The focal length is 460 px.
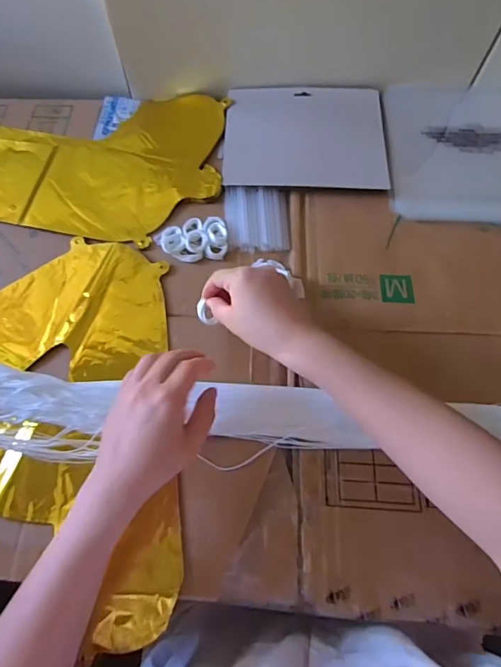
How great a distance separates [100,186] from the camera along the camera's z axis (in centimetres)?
53.8

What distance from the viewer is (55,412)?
1.405 ft

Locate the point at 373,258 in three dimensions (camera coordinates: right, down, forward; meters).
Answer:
(0.137, -0.085, 0.519)

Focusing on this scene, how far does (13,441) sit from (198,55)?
0.574m

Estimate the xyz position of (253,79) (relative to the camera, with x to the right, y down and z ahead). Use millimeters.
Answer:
(5, -382, 654)

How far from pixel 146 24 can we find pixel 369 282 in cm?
47.7

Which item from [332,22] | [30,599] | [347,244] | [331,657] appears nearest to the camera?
[30,599]

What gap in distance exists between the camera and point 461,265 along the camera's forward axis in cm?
51.3

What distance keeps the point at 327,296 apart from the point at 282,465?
0.589 feet

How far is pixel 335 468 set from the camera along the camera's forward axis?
1.463 ft

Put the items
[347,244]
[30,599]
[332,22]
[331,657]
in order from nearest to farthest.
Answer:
[30,599]
[331,657]
[347,244]
[332,22]

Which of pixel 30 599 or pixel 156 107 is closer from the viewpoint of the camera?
pixel 30 599

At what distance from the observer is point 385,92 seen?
608 millimetres

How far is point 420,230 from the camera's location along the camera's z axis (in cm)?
53.0

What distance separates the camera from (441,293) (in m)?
0.499

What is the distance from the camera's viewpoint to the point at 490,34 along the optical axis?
0.545m

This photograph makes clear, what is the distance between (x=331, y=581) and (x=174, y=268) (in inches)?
13.05

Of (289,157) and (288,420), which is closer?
(288,420)

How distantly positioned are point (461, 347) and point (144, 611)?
376mm

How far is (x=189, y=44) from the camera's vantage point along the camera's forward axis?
0.626 m

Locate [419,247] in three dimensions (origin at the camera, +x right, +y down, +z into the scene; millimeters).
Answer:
(188, -99, 524)

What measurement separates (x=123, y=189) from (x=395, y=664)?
516 mm
